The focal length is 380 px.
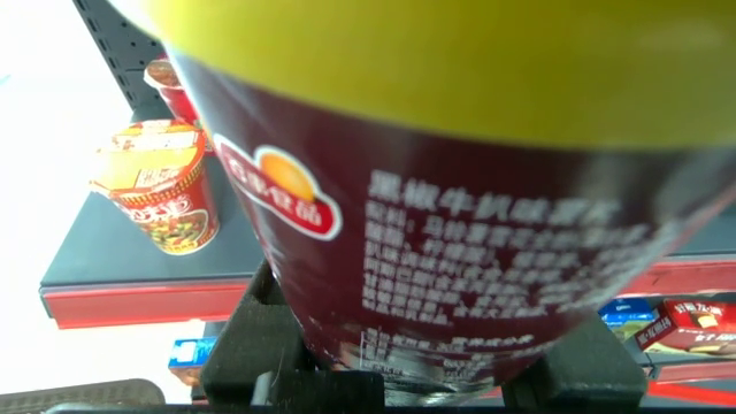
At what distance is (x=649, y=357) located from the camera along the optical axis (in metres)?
0.68

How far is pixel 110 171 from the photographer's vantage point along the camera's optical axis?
0.954 ft

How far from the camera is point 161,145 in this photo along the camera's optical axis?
1.021 ft

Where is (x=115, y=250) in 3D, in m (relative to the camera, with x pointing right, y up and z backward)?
(-0.236, -0.035, -0.359)

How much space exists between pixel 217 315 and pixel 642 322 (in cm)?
64.3

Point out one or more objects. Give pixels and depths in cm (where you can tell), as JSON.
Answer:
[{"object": "yellow-lidded maroon chips can", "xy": [460, 230]}, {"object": "red noodle cup", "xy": [155, 184], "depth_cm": 28.7}, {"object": "shelf", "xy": [104, 255], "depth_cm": 35.5}]

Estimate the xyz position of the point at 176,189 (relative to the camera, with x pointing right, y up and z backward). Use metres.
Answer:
(-0.146, 0.018, -0.294)

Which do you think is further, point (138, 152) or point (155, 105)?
point (155, 105)

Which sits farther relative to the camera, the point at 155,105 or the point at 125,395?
the point at 155,105

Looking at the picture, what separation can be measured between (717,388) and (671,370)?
14.7 centimetres

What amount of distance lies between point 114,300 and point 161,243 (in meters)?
0.07

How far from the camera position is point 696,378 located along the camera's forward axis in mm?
704

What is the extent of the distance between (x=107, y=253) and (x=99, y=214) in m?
0.05

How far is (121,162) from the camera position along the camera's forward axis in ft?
0.97

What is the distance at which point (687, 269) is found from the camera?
15.44 inches

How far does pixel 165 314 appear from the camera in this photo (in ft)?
1.16

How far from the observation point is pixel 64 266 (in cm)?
34.8

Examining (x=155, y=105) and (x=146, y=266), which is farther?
(x=155, y=105)
